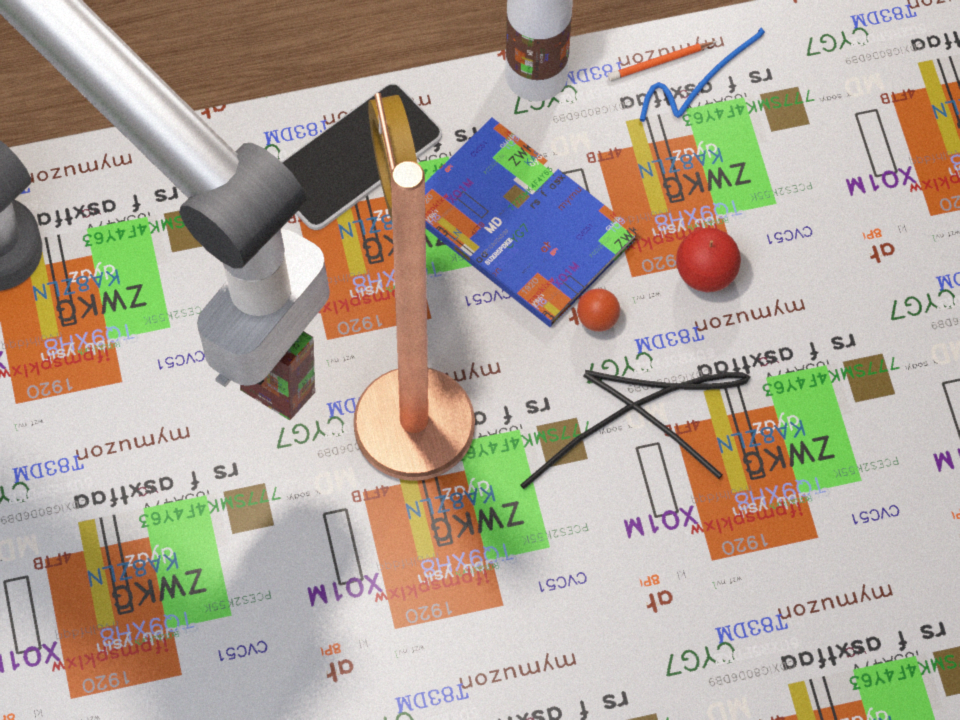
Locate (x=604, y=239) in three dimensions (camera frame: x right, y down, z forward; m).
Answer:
(0.116, -0.112, 2.919)

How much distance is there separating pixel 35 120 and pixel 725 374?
1140 mm

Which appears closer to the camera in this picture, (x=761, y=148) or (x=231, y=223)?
(x=231, y=223)

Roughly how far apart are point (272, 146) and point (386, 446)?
1.098 ft

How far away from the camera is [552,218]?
2928 millimetres

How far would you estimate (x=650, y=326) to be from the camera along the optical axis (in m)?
2.897

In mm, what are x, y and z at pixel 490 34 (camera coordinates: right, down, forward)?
(12, -387, 3737)

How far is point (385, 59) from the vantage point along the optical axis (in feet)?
12.209

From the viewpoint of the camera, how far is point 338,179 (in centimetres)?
295.0

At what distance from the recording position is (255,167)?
7.700 ft

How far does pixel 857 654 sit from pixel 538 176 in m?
0.544

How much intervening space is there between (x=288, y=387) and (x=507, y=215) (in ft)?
1.432

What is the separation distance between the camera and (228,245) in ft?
7.690

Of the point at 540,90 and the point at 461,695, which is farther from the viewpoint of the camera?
the point at 540,90

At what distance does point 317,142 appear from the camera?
2.967 m

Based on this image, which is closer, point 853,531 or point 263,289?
point 263,289

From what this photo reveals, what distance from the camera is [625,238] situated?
9.578 ft
